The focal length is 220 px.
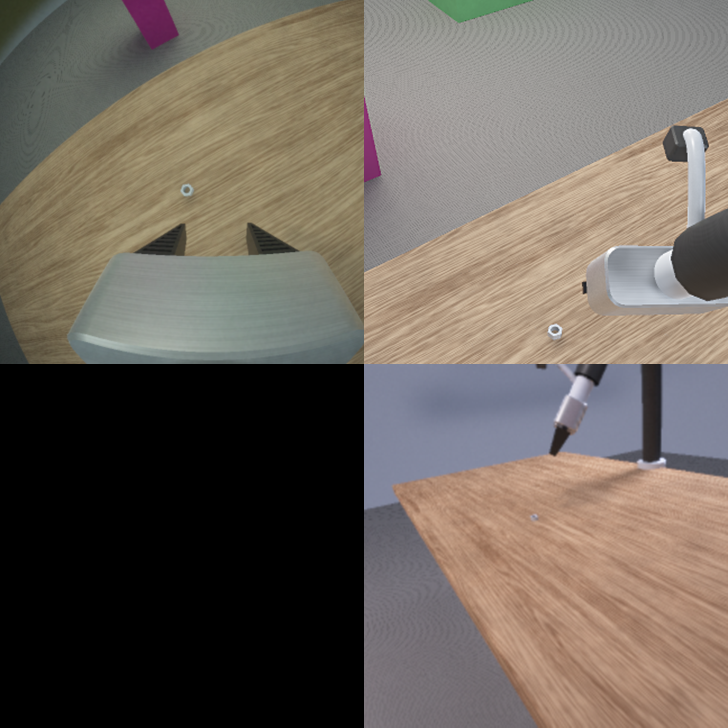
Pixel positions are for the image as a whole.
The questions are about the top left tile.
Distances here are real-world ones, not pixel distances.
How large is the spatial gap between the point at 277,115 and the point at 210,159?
0.413 feet

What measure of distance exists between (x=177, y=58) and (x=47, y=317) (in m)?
1.73

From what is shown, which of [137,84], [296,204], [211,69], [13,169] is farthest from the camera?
[13,169]

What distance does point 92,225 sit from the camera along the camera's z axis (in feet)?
1.23

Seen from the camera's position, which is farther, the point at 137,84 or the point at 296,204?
the point at 137,84

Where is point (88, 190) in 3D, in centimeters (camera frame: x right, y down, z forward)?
(-17.5, 1.7, 39.0)

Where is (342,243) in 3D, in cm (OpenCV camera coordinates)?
(21.9, 9.1, 24.2)

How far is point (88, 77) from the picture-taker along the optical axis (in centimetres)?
182.5

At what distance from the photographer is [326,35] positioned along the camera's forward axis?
0.30 m

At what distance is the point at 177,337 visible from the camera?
0.07 meters

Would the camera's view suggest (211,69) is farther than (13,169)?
No

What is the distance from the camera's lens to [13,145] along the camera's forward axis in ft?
6.78

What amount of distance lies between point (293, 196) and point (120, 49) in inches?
82.61

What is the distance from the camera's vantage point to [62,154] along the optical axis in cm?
43.5

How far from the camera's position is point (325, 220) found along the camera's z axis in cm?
25.7

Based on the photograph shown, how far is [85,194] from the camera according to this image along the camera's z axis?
0.39 meters

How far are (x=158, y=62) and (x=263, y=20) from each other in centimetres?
92.9
